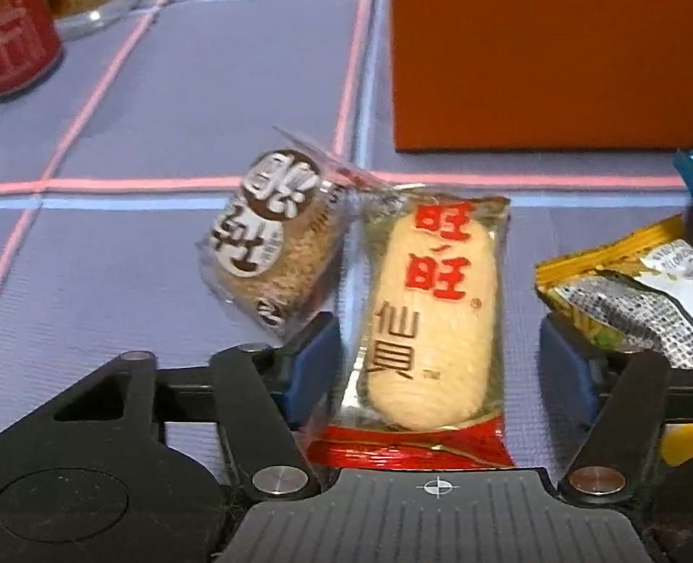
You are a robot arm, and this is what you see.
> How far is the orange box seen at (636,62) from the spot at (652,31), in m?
roughly 0.015 metres
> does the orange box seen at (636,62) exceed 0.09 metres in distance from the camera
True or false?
True
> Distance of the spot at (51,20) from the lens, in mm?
The depth is 276 millimetres.
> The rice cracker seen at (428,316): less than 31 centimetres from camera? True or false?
True
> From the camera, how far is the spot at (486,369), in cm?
Estimated at 14.9 centimetres.
